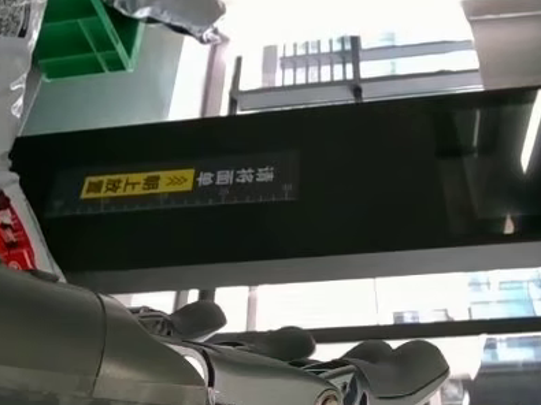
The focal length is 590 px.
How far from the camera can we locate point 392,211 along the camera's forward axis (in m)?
0.42

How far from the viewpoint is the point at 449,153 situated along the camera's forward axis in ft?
1.44

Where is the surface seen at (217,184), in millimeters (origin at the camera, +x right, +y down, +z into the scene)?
(-41, -15, 462)

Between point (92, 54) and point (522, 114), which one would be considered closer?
point (522, 114)

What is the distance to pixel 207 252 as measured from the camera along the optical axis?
0.43m

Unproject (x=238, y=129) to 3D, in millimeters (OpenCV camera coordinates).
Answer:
(-26, -61, 491)

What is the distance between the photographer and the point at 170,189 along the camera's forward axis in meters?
0.47

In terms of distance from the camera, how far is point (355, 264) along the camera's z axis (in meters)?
0.42

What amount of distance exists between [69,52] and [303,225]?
405 millimetres

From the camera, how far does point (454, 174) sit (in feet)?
1.40

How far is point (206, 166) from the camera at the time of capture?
0.47m

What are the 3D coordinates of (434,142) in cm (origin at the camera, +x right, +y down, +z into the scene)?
(12.6, -4.6, 44.7)

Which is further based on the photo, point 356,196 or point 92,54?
point 92,54

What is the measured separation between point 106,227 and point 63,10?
0.30m

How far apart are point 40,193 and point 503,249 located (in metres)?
0.36

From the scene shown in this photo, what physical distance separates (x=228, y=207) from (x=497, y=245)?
0.19 metres

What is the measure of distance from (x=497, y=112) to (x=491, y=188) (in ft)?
0.24

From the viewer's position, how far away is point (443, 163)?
43.4 cm

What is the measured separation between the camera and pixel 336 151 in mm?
459

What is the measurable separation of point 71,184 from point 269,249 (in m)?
0.18

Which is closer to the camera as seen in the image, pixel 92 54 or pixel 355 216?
pixel 355 216
